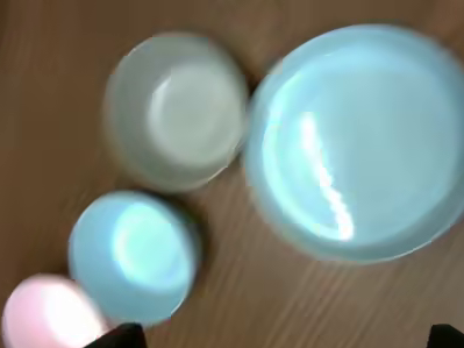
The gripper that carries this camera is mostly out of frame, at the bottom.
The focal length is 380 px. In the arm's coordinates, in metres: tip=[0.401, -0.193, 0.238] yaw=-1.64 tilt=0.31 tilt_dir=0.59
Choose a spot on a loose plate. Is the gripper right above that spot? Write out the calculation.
Loose plate: pixel (363, 139)
Spot straight below the gripper: (334, 197)
Offset right in the picture ~ 0.023 m
Offset up in the picture ~ 0.051 m
Picture right, in the arm's axes = (cos(yaw), sin(yaw)) = (cos(-1.64), sin(-1.64)) = (-0.069, -0.998)
Picture up, in the arm's axes = (-sin(yaw), cos(yaw)) = (0.998, -0.069)
Move = offset right * picture right + offset up * picture up = 0.023 * (-0.069, -0.998) + 0.051 * (0.998, -0.069) = (0.049, -0.026) m
New position = tip + move = (0.401, -0.193) + (0.049, -0.026) = (0.450, -0.219) m
Distance to move = sqrt(0.049**2 + (-0.026)**2) = 0.055 m
Lined up (within 0.02 m)? 0.055 >= 0.02, so no
